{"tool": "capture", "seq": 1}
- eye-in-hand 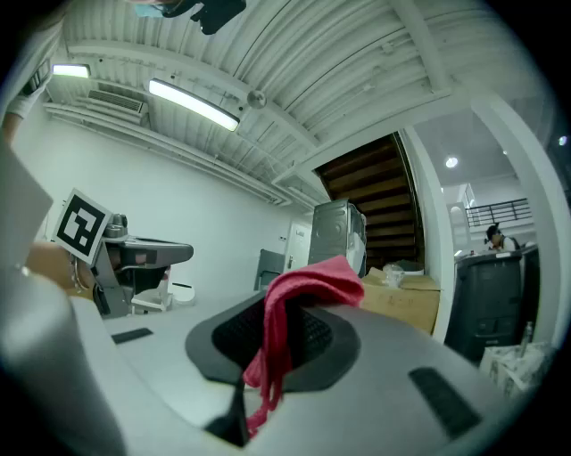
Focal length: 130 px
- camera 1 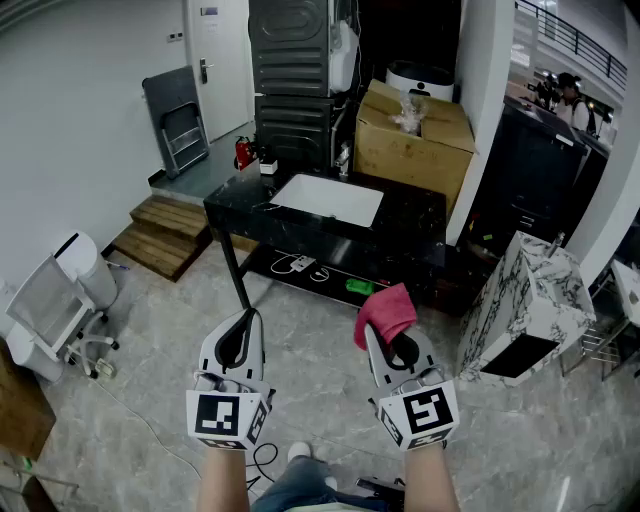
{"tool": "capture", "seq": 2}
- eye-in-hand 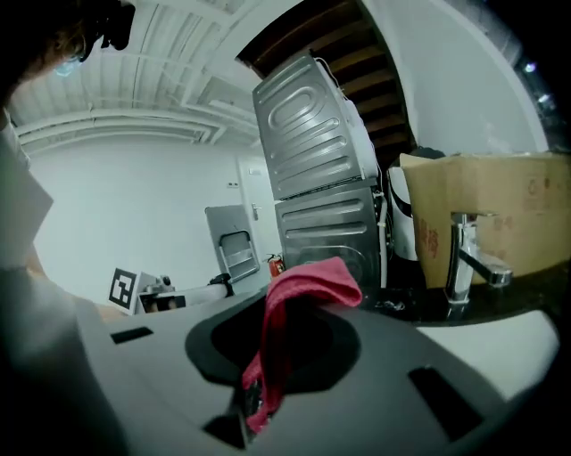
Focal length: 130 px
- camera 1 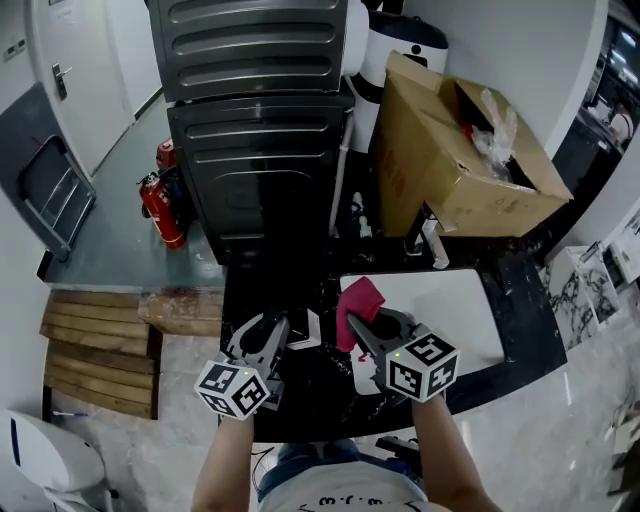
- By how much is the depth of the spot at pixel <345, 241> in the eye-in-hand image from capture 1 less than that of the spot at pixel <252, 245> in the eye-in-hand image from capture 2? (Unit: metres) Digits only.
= 0.85
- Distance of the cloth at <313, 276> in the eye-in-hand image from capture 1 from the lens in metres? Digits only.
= 0.10
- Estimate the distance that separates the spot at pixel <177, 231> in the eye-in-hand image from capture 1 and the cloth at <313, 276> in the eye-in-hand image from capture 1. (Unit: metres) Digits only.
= 2.51
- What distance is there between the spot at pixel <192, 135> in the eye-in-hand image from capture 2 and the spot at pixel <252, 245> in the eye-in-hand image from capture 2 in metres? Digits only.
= 1.98
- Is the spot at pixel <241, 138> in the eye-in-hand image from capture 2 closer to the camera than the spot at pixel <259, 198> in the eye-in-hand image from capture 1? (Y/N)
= Y
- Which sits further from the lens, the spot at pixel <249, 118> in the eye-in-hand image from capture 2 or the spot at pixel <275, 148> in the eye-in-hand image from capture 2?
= spot at pixel <249, 118> in the eye-in-hand image from capture 2
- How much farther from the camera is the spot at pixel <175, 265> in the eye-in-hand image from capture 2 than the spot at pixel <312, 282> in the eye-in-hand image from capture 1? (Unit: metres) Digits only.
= 1.34
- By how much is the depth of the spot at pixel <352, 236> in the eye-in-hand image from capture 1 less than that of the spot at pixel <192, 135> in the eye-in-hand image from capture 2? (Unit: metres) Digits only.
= 0.28
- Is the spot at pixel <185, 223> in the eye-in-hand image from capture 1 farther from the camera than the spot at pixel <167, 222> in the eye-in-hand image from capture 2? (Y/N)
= Y
